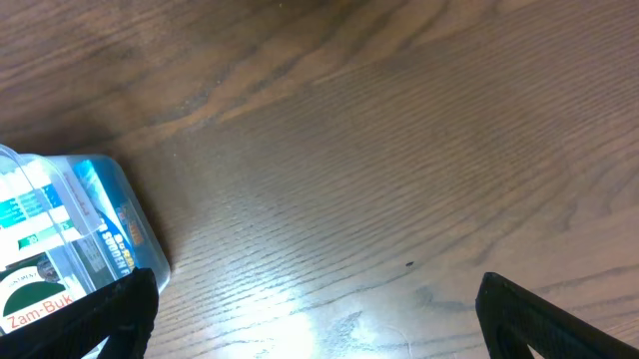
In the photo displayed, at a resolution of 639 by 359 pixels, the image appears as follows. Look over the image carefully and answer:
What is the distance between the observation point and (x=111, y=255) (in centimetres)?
21.0

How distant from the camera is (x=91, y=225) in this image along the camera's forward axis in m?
0.20

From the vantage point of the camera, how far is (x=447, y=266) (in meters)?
0.26

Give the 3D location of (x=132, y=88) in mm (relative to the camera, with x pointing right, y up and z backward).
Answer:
(-134, 65, -234)

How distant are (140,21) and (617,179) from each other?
1.251 ft

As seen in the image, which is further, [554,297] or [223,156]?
[554,297]

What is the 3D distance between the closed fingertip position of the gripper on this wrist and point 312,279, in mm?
169

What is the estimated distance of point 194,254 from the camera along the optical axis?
0.826 feet

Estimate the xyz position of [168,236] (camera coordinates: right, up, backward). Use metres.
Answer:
(-0.115, -0.045, -0.249)

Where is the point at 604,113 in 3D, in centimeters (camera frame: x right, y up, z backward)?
(22.2, 5.0, -24.7)

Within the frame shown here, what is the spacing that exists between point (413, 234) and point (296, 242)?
9.3 cm

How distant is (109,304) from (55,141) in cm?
22.5

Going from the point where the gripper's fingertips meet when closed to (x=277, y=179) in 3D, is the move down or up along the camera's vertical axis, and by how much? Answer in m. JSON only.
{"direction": "up", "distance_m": 0.034}

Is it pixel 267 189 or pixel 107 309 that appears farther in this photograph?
pixel 267 189

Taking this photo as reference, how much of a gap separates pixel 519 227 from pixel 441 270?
7.1 cm

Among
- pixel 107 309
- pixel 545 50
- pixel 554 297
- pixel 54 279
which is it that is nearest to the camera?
pixel 107 309

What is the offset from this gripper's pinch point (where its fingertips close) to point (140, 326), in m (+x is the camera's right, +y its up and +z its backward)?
(-0.047, -0.005, 0.008)

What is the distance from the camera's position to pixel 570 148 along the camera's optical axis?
0.25 meters

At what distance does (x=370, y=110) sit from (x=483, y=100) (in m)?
0.09

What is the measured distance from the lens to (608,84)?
9.62 inches

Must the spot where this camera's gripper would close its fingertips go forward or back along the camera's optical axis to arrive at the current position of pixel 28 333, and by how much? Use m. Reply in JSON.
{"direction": "back", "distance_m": 0.036}

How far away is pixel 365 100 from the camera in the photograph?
24.0cm

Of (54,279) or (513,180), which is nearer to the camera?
(54,279)

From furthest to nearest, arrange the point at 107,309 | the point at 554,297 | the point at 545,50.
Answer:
the point at 554,297 → the point at 545,50 → the point at 107,309

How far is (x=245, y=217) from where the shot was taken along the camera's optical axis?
249 mm

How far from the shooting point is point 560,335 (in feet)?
0.21

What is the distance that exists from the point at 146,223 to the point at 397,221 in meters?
0.19
